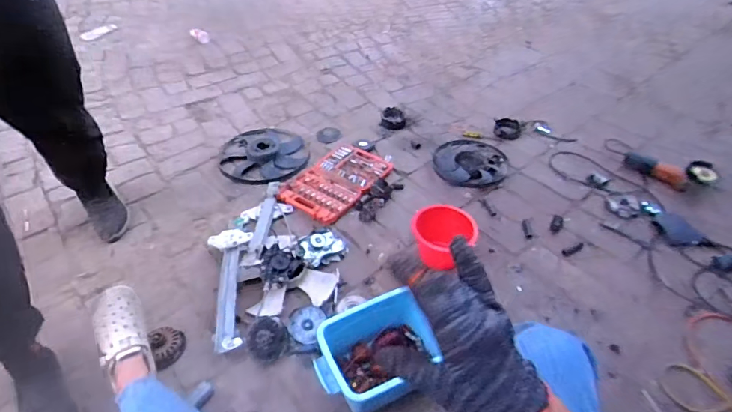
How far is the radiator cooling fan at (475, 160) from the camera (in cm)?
157.6
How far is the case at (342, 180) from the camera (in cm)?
151.6
